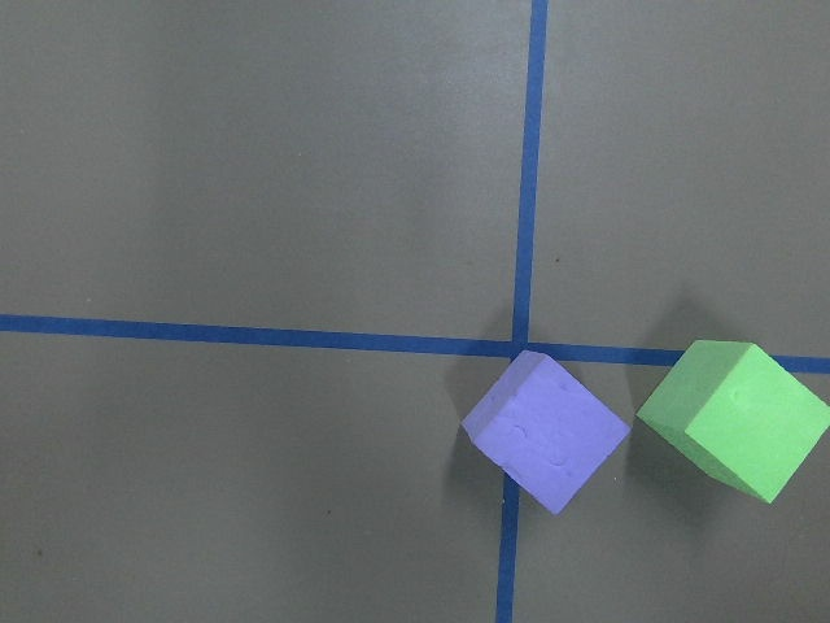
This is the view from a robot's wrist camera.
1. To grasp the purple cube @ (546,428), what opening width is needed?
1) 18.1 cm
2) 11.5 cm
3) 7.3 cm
3
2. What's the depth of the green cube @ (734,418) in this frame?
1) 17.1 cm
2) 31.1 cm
2
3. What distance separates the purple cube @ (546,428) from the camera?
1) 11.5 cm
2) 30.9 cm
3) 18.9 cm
2
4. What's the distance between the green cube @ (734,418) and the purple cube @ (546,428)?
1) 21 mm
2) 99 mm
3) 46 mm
2
